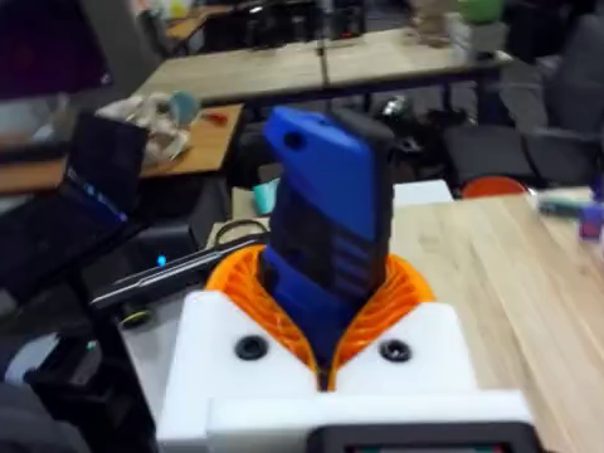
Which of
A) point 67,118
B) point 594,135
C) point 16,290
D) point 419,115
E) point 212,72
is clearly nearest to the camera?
point 16,290

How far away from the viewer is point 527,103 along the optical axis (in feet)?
10.536

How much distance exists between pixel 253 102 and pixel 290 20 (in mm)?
1352

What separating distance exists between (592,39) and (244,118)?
4.280 feet

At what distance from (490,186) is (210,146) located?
88.5cm

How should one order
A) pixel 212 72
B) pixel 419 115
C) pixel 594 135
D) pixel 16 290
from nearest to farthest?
pixel 16 290 < pixel 594 135 < pixel 212 72 < pixel 419 115

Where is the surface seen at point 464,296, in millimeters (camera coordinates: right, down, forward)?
(253, 108, 711)

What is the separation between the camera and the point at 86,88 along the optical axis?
5.763 ft

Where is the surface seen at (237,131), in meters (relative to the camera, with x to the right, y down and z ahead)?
(-0.239, -0.352, 1.705)

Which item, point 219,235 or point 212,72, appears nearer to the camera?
point 219,235

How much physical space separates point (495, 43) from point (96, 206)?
1806mm

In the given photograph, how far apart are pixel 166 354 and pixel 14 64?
186.3 centimetres

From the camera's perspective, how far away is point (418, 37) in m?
2.456

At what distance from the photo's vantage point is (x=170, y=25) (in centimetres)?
399.5

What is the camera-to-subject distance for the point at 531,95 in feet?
10.971

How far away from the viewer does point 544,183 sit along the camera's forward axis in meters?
1.515

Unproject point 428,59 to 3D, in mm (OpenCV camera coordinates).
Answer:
(597, -788, 2147)

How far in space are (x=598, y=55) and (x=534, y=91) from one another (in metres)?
2.092

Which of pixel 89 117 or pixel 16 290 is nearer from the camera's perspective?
pixel 16 290

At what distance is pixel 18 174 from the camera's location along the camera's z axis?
155.5cm

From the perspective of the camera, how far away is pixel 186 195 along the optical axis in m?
1.491

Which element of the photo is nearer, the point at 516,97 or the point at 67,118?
the point at 67,118

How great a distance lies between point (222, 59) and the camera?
8.504ft
